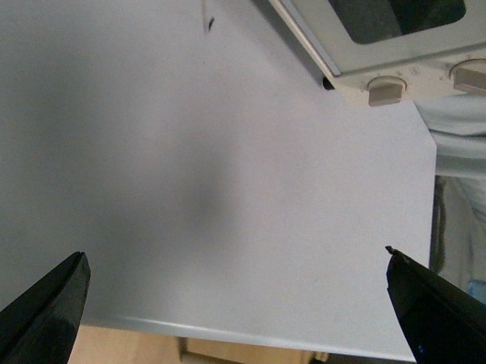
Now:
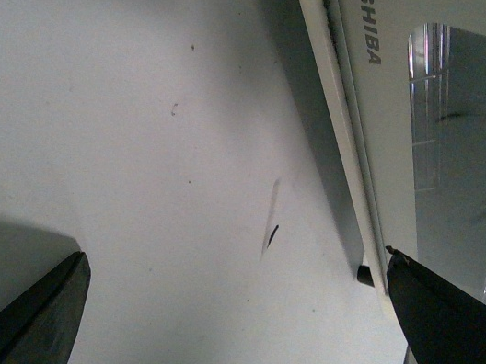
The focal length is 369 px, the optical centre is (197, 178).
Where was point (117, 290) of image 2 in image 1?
[104, 24]
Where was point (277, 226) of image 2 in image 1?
[213, 18]
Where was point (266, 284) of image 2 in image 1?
[216, 56]
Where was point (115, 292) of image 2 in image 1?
[104, 25]
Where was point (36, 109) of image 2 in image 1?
out of view
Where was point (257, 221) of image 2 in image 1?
[193, 11]
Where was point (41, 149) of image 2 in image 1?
out of view
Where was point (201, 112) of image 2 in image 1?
out of view
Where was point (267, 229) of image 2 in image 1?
[204, 18]
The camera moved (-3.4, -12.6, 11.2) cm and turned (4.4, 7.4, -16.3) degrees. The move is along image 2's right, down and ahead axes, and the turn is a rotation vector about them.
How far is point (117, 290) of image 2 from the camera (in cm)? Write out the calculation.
In image 1: (104, 24)
Lens distortion: small
Without the rotation = (104, 24) rotated by (-4.4, -7.4, 16.3) degrees = (100, 25)
Disparity in y = 25 - 290 = -265 px
Pixels from centre = 25 - 178 = -153 px
Depth = (focal length * move down - pixels from centre * move ahead) / disparity = (369 * (-12.6) - (-153) * 11.2) / (-265) = (-4649.4 - (-1713.6)) / (-265) = -2935.8 / (-265) = 11.1 cm
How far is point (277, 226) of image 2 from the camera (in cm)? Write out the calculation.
In image 1: (213, 18)
Lens distortion: small
Without the rotation = (213, 18) rotated by (-4.4, -7.4, 16.3) degrees = (205, 55)
Disparity in y = 55 - 226 = -171 px
Pixels from centre = 55 - 178 = -123 px
Depth = (focal length * move down - pixels from centre * move ahead) / disparity = (369 * (-12.6) - (-123) * 11.2) / (-171) = (-4649.4 - (-1377.6)) / (-171) = -3271.8 / (-171) = 19.1 cm
